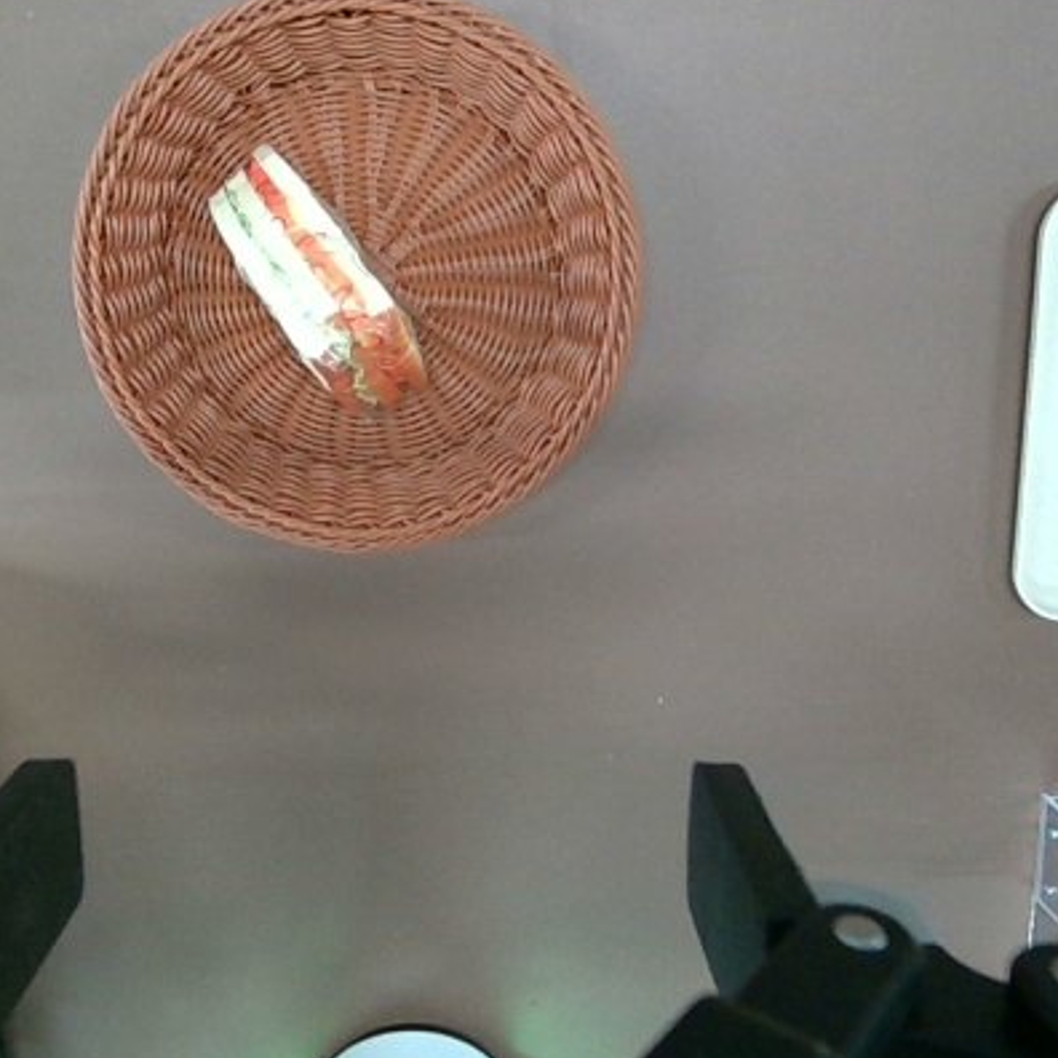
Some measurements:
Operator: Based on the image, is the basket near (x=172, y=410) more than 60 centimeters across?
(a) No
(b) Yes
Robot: (a) No
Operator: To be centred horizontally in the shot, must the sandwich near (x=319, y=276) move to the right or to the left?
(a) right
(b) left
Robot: (a) right
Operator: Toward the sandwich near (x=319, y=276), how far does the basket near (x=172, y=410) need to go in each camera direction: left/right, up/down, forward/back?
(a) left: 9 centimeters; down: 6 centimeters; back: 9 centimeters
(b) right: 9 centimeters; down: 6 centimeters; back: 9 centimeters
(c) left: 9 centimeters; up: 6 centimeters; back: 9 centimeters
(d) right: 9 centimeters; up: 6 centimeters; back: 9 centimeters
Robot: (d) right: 9 centimeters; up: 6 centimeters; back: 9 centimeters
